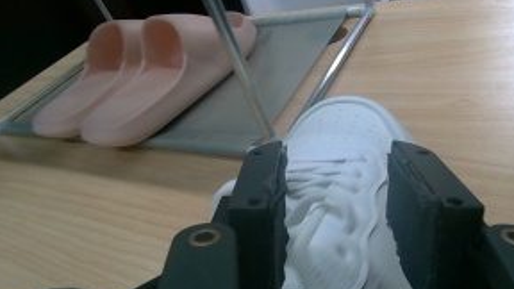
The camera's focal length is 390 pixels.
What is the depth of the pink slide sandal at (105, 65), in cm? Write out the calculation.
Physical size ~ 16.5 cm
Endpoints: (58, 137), (136, 20)
Size in pixels = sqrt((136 - 58)**2 + (137 - 20)**2) = 141 px
Distance = focal length * physical size / size in pixels = 390 * 16.5 / 141 = 45.6 cm
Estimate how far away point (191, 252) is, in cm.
6.4
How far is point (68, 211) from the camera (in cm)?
35.5
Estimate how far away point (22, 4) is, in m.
1.254
